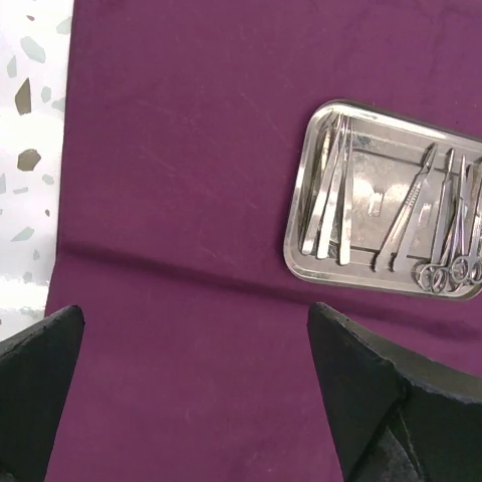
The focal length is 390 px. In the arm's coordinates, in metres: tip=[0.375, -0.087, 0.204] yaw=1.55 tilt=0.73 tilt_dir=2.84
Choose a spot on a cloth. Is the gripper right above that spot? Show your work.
Cloth: at (194, 94)
Going straight down, the gripper lands at: (151, 241)
Gap right in the picture ≈ 0.037 m
Gap up in the picture ≈ 0.120 m
Picture right, in the arm's axes = (cos(yaw), sin(yaw)) = (cos(1.55), sin(1.55)) = (0.021, 1.000)
Picture up, in the arm's axes = (-sin(yaw), cos(yaw)) = (-1.000, 0.021)
Move = gap right × picture right + gap up × picture up = 0.037 × (0.021, 1.000) + 0.120 × (-1.000, 0.021) = (-0.119, 0.040) m
Target = tip + move = (0.375, -0.087) + (-0.119, 0.040) = (0.256, -0.047) m
Distance to move = √((-0.119)² + 0.040²) = 0.126 m
Lined up (within 0.02 m)? 0.126 ≥ 0.02, so no
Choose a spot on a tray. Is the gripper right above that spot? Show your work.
Tray: at (390, 145)
Going straight down, the gripper lands at: (151, 241)
Gap right in the picture ≈ 0.226 m
Gap up in the picture ≈ 0.086 m
Picture right, in the arm's axes = (cos(yaw), sin(yaw)) = (cos(1.55), sin(1.55)) = (0.021, 1.000)
Picture up, in the arm's axes = (-sin(yaw), cos(yaw)) = (-1.000, 0.021)
Move = gap right × picture right + gap up × picture up = 0.226 × (0.021, 1.000) + 0.086 × (-1.000, 0.021) = (-0.081, 0.228) m
Target = tip + move = (0.375, -0.087) + (-0.081, 0.228) = (0.294, 0.141) m
Distance to move = √((-0.081)² + 0.228²) = 0.242 m
Lined up (within 0.02 m)? 0.242 ≥ 0.02, so no
